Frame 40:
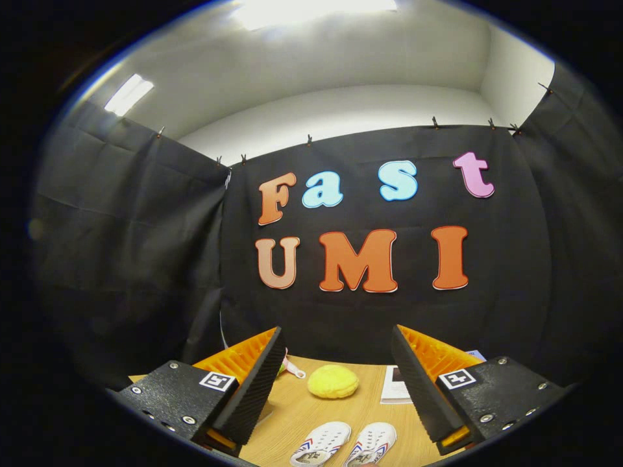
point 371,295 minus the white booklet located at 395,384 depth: 0.39 meters
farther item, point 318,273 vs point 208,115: point 208,115
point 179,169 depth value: 1.17 meters
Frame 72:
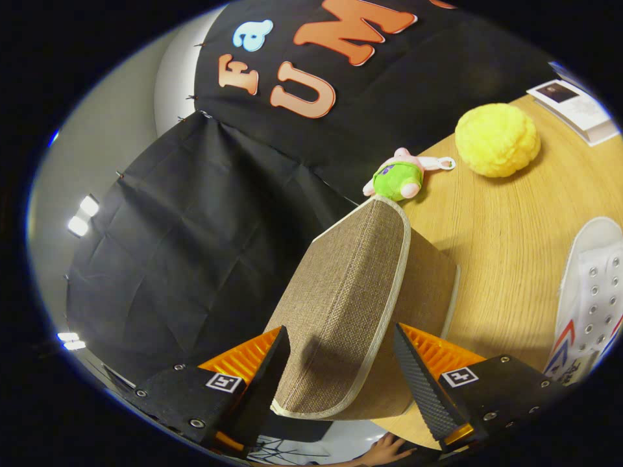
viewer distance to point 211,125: 1.09 meters
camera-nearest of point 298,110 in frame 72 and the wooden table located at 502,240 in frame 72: the wooden table located at 502,240 in frame 72
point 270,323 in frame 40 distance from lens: 1.08 meters
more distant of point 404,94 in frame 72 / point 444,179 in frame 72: point 404,94 in frame 72
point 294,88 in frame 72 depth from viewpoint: 0.71 meters
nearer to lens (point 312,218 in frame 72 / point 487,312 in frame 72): point 487,312 in frame 72
